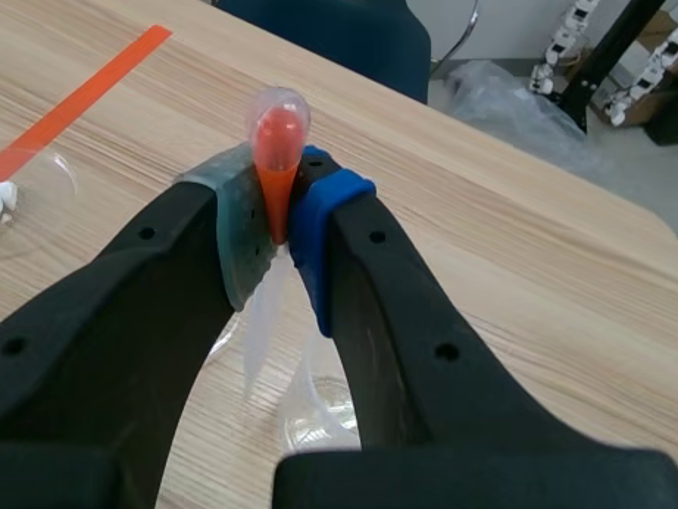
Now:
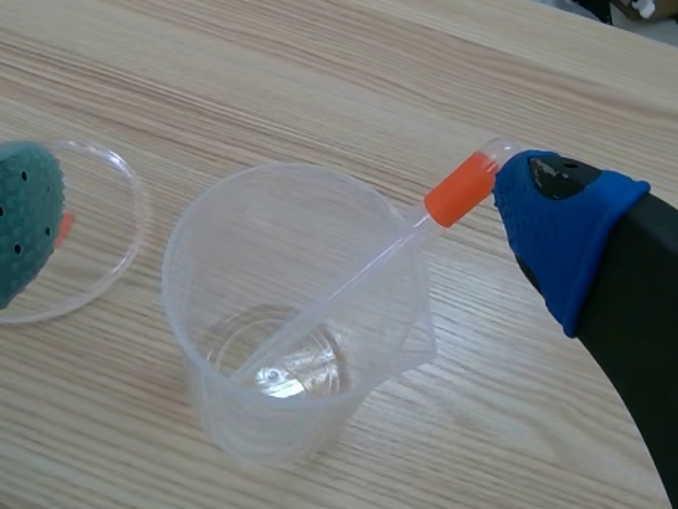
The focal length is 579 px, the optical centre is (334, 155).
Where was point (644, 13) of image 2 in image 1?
[615, 122]
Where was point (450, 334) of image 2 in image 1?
hidden
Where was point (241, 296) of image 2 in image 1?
[309, 368]
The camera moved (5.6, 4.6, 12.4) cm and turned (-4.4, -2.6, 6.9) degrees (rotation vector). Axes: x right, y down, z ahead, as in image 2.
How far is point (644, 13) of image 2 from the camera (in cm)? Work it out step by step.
Match in image 1: (615, 122)
Lens distortion: small
Corrected for the turn = (615, 122) rotated by (4.4, 2.6, -6.9) degrees = (642, 39)
Disparity in y = 39 - 13 = 26 px
Pixels from centre = 39 - 155 = -116 px
Depth = (focal length * move down - pixels from centre * move ahead) / disparity = (579 * 4.6 - (-116) * 12.4) / 26 = (2663.4 - (-1438.4)) / 26 = 4101.8 / 26 = 157.8 cm
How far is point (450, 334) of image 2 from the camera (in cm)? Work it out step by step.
Match in image 1: hidden, so can't triangulate
Estimated depth ≈ 26.0 cm
